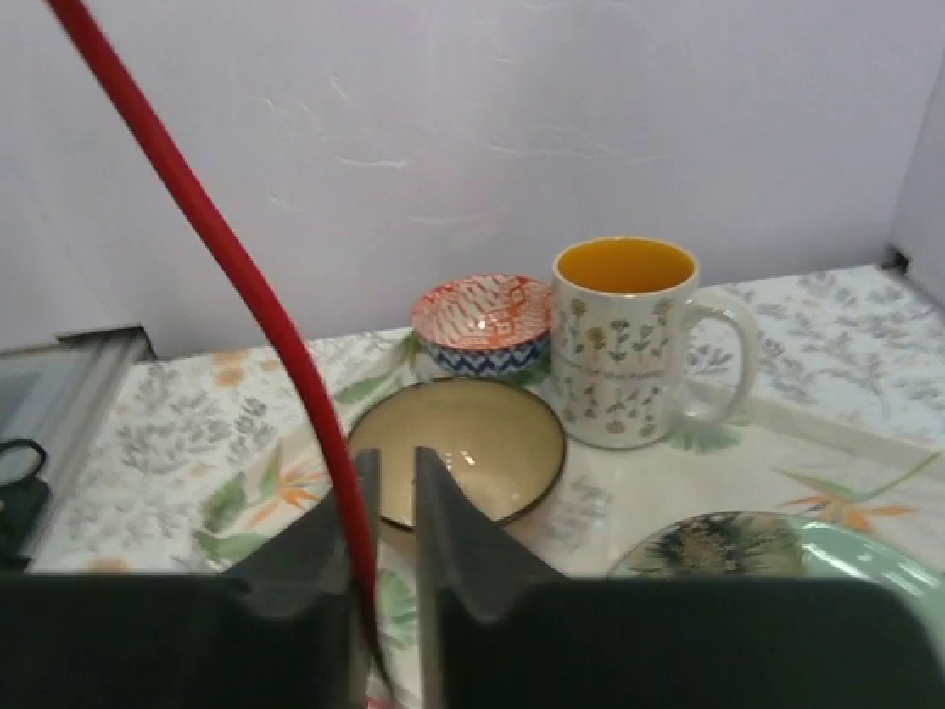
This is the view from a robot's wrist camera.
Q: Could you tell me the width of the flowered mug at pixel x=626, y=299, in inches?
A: Around 4.7 inches.
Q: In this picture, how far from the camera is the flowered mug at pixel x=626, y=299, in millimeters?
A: Around 382 millimeters.
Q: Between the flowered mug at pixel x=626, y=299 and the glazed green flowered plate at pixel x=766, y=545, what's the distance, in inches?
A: Around 6.1 inches.
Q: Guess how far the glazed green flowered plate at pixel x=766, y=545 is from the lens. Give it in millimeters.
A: Around 359 millimeters.
